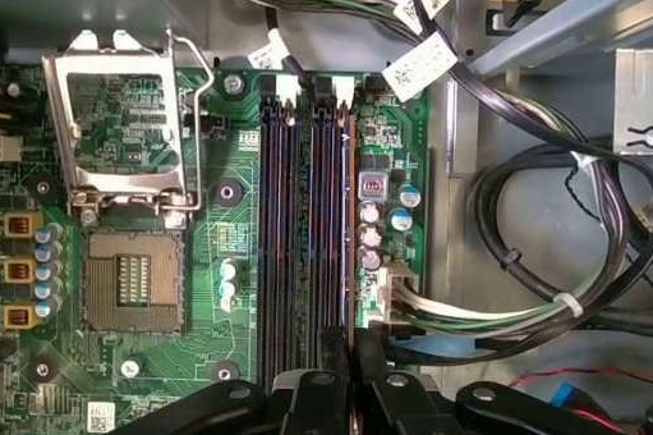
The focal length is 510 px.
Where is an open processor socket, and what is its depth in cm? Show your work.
Pixel: (132, 282)
Edge pixels: (83, 280), (182, 282)
Apparent size = √((182 − 83)² + (282 − 280)²) = 99 px
Actual size ≈ 4.1 cm
Depth = focal length × actual size ÷ apparent size = 510 × 4.1 ÷ 99 = 21.1 cm
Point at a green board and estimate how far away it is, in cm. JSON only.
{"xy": [147, 247], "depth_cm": 20.4}
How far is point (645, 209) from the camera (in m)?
0.20
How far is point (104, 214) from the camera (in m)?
0.20
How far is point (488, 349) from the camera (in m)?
0.19
